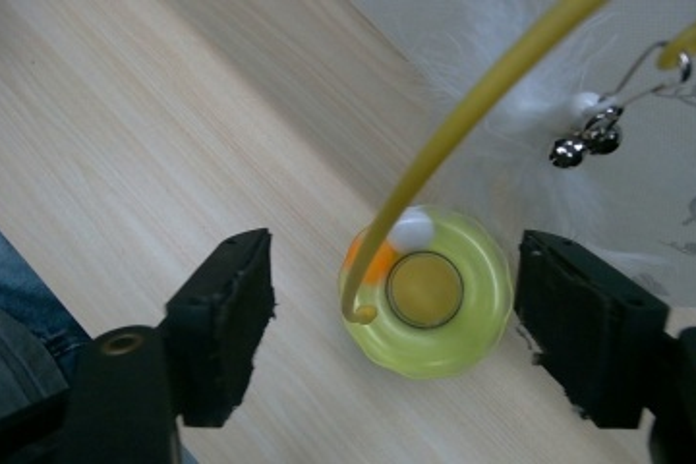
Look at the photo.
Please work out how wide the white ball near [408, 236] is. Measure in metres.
Roughly 0.019 metres.

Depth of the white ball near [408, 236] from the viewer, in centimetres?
Roughly 20.3 centimetres.

